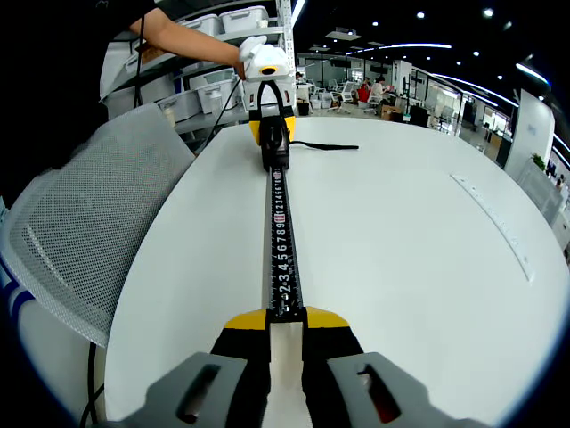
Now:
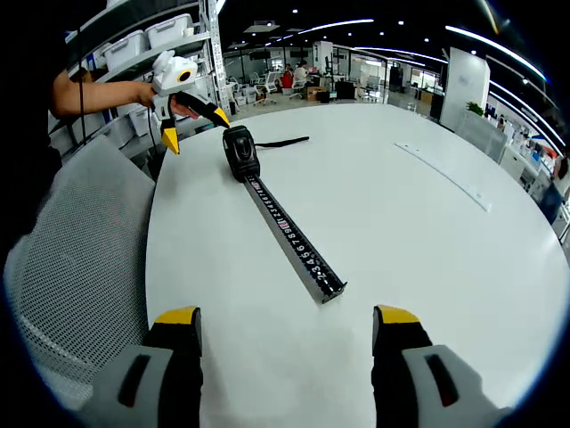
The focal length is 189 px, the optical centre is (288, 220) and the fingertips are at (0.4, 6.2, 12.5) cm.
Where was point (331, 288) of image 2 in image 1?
[287, 307]
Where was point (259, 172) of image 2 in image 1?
[287, 165]
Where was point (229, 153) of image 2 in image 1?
[261, 139]
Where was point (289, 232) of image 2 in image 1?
[281, 227]
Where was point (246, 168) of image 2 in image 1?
[274, 157]
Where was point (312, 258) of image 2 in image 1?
[287, 263]
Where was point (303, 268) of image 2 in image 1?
[272, 272]
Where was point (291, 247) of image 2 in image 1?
[271, 243]
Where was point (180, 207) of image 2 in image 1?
[203, 183]
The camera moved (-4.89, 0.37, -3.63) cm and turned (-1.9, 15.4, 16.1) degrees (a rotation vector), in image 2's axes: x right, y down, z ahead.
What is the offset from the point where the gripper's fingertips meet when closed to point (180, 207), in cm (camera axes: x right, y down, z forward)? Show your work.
Same point in image 1: (203, 183)
Lens distortion: too large to triangulate
Depth ≈ 28.2 cm
Right of the camera ≈ -18.4 cm
Down from the camera ≈ -2.3 cm
From the fingertips = (right, down, depth) - fingertips = (-18.4, -2.3, 28.2) - (0.4, 6.2, 12.5) = (-18.8, -8.5, 15.7) cm
Between the fingers? no
